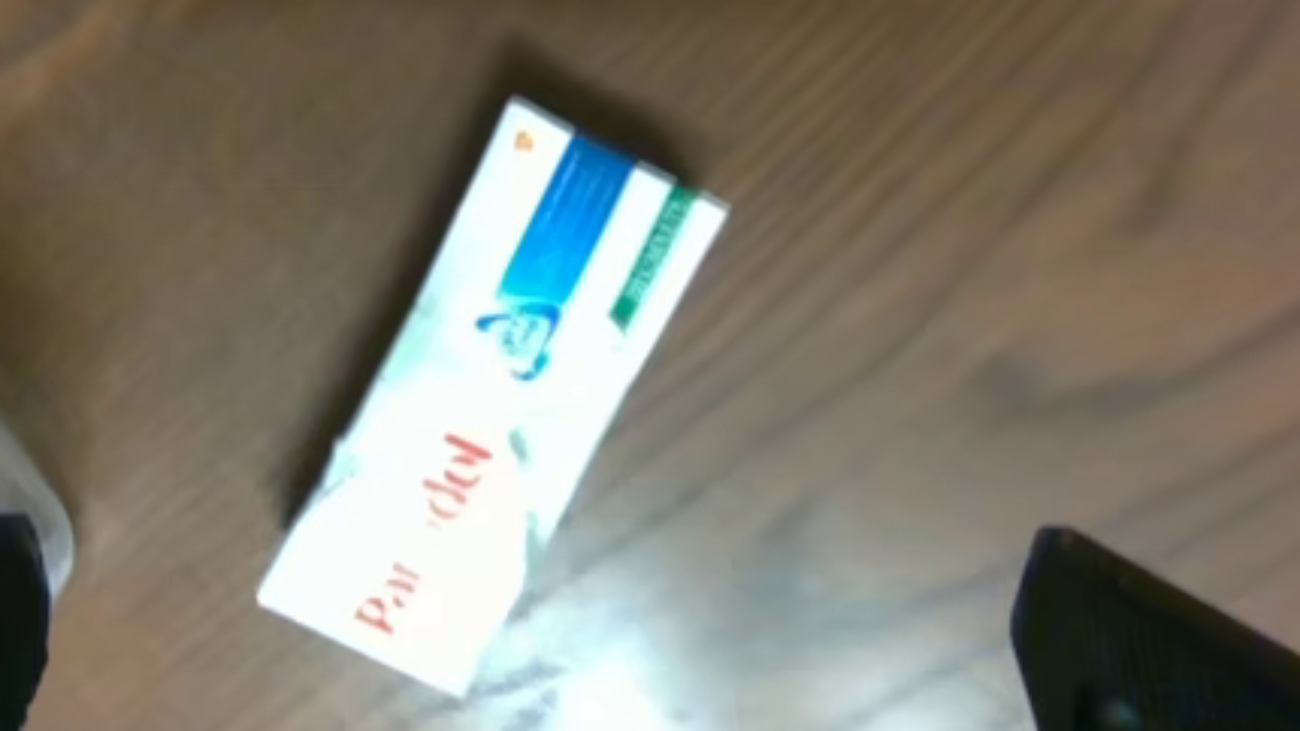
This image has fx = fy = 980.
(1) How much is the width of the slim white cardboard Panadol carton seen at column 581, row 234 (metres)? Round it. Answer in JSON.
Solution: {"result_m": 0.05}
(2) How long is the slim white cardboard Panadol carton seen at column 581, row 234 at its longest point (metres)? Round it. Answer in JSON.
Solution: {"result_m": 0.12}
